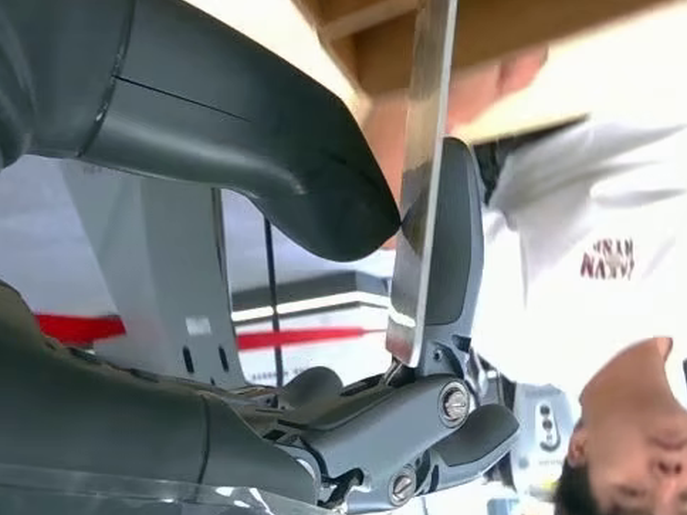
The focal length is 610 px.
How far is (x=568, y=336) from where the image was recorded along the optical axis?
2.886ft

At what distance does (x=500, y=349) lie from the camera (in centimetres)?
90.9

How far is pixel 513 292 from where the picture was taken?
87.3 centimetres

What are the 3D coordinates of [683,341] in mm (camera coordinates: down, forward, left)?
(128, 888, -519)

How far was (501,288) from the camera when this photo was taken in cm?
87.6

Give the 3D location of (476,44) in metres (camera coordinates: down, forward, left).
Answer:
(-0.082, 0.235, -0.052)

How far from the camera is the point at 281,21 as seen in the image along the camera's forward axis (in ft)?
1.410

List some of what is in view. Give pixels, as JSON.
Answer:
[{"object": "thin room key card", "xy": [425, 156]}]

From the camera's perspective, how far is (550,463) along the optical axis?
5.892 feet

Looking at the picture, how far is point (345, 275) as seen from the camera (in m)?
5.411

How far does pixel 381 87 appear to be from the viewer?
24.9 centimetres
